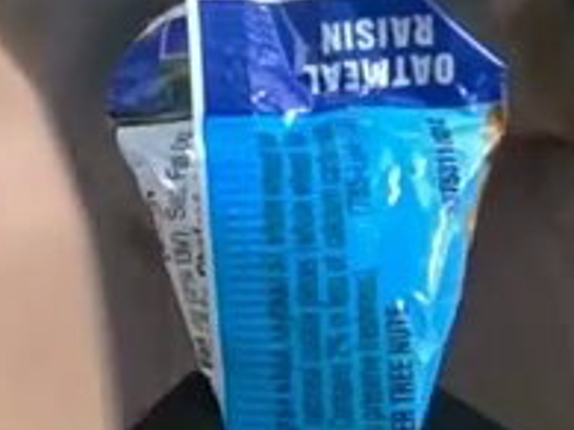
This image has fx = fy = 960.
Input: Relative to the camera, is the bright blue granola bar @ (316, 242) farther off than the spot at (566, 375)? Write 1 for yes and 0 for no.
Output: 0
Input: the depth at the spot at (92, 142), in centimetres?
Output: 25.9 cm
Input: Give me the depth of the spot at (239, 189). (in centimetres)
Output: 9.0 cm
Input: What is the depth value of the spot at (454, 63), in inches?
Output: 3.7 in
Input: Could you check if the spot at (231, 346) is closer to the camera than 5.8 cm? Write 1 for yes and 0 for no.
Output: 0
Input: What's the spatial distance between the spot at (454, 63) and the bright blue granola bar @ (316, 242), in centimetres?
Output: 2.3 cm
